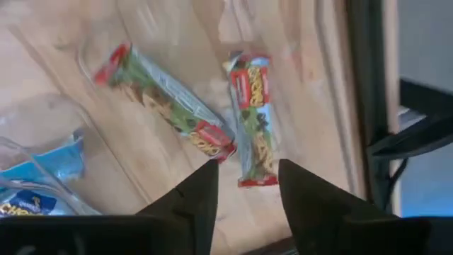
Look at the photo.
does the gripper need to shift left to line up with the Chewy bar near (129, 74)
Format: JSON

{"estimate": true}

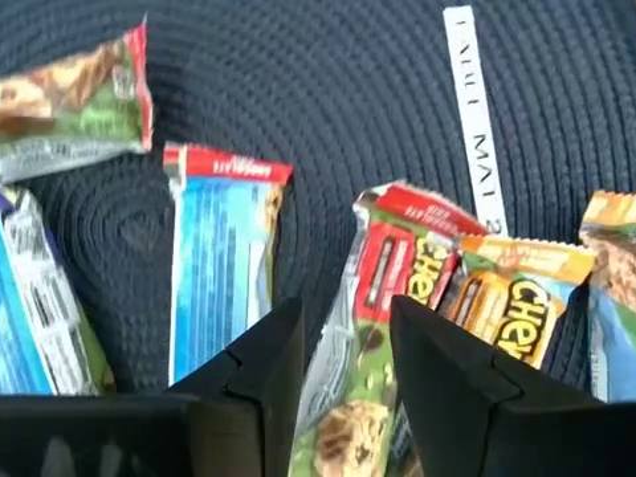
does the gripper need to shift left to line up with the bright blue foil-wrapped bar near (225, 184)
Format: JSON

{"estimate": true}

